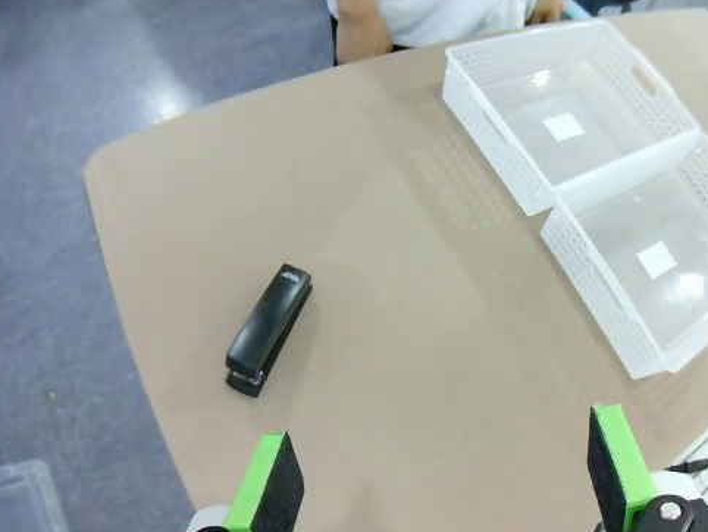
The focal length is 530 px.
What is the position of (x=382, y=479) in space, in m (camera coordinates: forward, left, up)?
(0.443, -0.024, -0.188)

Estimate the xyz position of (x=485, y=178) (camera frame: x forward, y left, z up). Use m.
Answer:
(0.593, -0.150, 0.101)

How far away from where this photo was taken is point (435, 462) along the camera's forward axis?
17.84 inches

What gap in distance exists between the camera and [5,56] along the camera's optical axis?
6.019 ft

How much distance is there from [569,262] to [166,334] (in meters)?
0.413

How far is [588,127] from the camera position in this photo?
64.7 cm

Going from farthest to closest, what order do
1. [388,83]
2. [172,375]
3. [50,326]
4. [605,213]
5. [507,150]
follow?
[50,326], [388,83], [605,213], [507,150], [172,375]

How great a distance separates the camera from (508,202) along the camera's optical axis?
1.910 ft

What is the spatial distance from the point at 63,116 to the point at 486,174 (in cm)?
170.8

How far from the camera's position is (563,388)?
49.4 centimetres

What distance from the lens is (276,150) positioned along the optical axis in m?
0.580

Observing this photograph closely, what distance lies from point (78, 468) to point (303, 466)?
3.617 ft

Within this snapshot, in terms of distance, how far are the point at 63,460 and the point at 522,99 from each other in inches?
53.91

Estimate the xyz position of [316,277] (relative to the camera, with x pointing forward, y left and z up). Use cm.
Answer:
(52.0, 3.7, -1.1)

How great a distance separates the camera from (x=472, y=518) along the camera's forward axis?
1.421ft

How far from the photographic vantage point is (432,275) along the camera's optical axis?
1.750ft

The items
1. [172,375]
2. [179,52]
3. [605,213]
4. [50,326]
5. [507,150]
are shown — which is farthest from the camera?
[179,52]

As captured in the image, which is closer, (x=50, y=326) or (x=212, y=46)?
(x=50, y=326)

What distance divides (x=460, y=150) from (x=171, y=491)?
3.655 ft

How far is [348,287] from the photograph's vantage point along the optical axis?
0.519 metres

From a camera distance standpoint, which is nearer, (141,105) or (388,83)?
(388,83)

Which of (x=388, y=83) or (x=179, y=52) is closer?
(x=388, y=83)

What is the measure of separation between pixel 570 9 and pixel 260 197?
146.0cm
